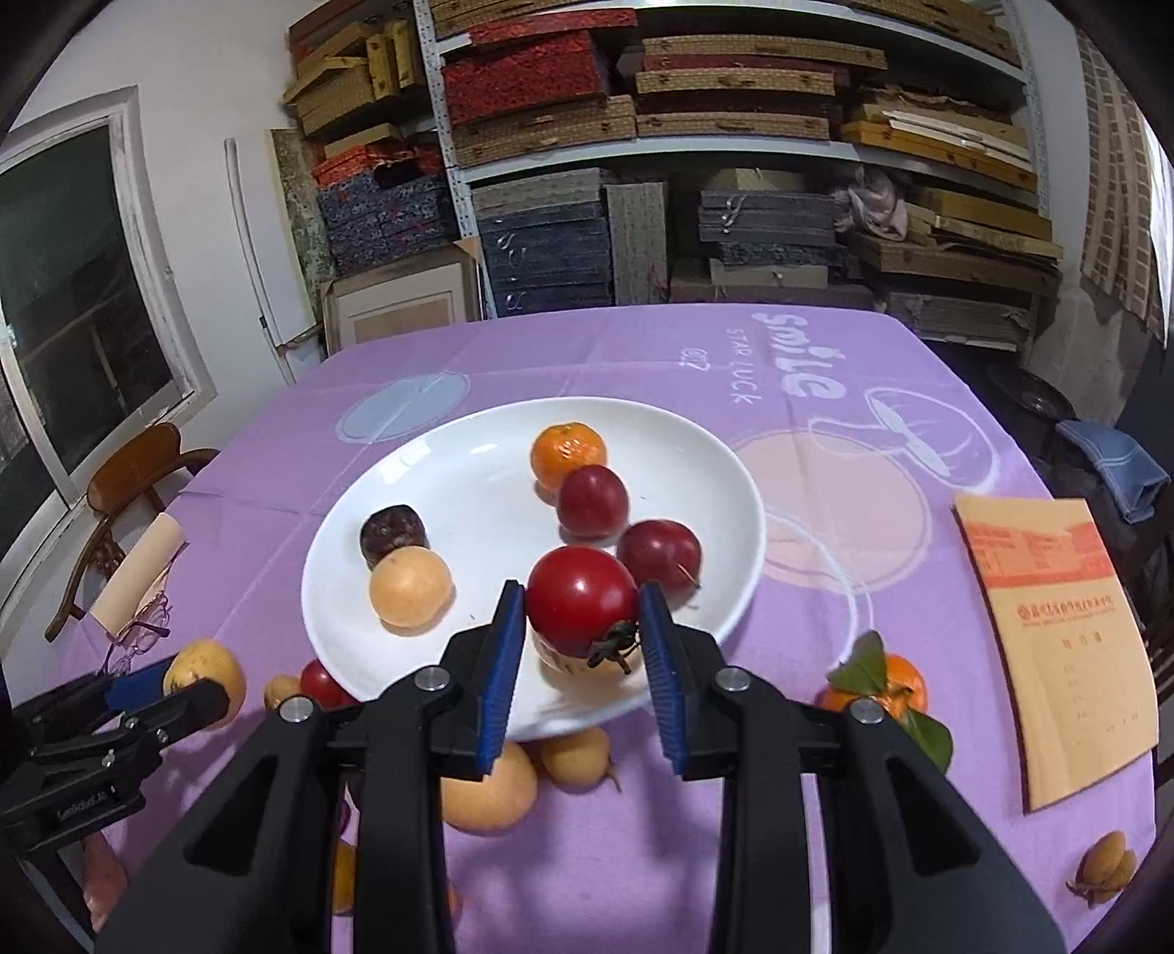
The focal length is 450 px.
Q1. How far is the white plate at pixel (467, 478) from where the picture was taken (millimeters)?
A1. 321 millimeters

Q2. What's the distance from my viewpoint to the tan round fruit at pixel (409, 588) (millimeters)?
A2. 209 millimeters

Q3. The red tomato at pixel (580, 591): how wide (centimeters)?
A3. 2.9 centimeters

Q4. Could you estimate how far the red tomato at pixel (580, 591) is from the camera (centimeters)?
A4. 11.3 centimeters

